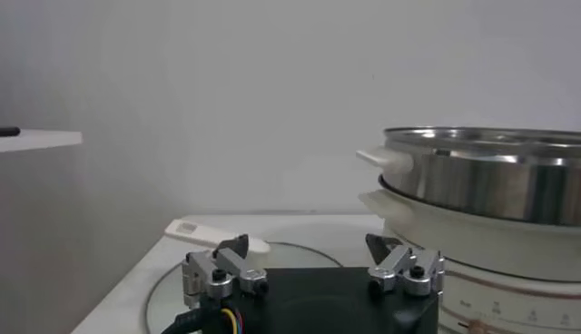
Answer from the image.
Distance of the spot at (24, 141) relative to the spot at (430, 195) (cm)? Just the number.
51.1
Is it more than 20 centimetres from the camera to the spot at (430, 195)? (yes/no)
yes
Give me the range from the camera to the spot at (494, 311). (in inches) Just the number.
11.5
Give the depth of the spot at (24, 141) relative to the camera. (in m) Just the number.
0.387
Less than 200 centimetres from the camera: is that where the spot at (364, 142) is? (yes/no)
yes
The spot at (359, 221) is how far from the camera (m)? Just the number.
0.685
